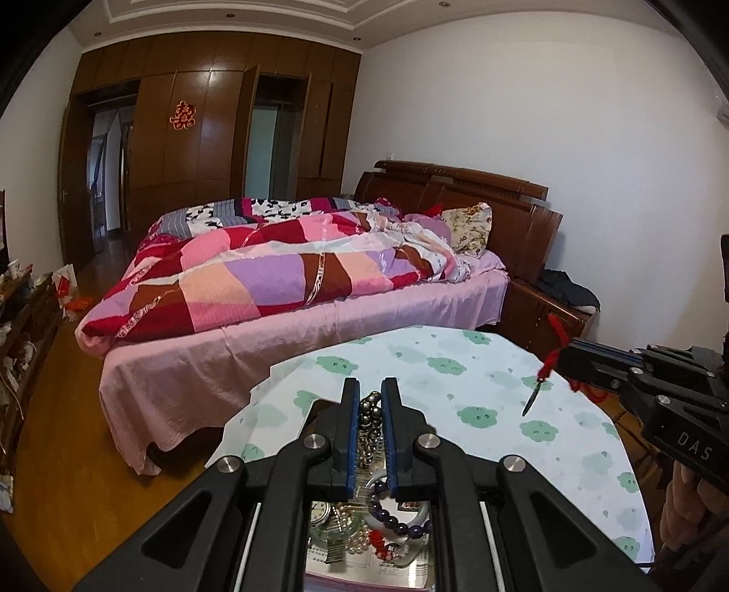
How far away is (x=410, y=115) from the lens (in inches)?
87.65

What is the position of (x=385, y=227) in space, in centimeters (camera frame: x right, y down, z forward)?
(10.3, -50.1, 158.0)

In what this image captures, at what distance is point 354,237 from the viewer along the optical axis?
125.3 cm

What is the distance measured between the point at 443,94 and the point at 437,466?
276.8 centimetres

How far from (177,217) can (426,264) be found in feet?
5.015

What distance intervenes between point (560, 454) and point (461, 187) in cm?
194.8

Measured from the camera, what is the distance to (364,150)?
2.894 meters

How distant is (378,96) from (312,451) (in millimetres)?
3492

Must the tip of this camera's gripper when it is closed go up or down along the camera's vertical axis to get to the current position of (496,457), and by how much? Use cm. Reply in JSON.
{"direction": "down", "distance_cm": 15.4}

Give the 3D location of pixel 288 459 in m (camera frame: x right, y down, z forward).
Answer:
(-0.022, 0.041, 0.070)

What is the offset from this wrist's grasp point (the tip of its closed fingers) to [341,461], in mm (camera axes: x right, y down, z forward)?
(-7, 8, -58)

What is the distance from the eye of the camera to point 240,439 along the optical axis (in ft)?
0.999

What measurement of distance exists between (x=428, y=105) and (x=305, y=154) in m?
1.512

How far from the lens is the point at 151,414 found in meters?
0.585

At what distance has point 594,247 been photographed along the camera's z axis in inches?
49.65

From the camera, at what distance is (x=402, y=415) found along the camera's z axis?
94 mm

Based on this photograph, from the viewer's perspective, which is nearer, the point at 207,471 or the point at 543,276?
the point at 207,471

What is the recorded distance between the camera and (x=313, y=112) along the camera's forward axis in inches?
101.45

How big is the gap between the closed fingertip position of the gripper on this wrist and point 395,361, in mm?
340

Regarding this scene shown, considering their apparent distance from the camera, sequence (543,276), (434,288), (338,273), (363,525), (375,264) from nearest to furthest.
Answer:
1. (363,525)
2. (338,273)
3. (375,264)
4. (434,288)
5. (543,276)

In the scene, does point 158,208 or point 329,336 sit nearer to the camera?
point 329,336

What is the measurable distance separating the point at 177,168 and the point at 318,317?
265.9cm

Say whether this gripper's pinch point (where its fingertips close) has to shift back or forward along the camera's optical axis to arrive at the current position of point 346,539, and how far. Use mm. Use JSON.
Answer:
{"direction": "forward", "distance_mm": 59}

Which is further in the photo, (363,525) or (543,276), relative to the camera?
(543,276)

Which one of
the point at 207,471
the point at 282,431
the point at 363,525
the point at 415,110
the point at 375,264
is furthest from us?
the point at 415,110

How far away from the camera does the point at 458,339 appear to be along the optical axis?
543 millimetres

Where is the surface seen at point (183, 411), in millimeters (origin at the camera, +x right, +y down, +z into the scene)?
(-540, 287, 657)
